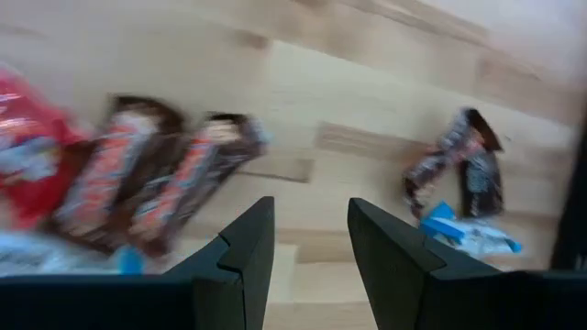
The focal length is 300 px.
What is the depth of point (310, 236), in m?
0.21
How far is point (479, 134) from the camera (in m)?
0.22
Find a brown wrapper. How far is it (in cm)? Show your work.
Location: (470, 137)
Opposite edges: (404, 194), (487, 124)
Span in the image = sqrt((487 - 404)^2 + (194 - 124)^2) = 109 px
Physical span: about 8.0 cm
Distance from the camera = focal length * physical span / span in the image = 300 * 8.0 / 109 = 22.0 cm
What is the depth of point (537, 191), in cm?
28.0
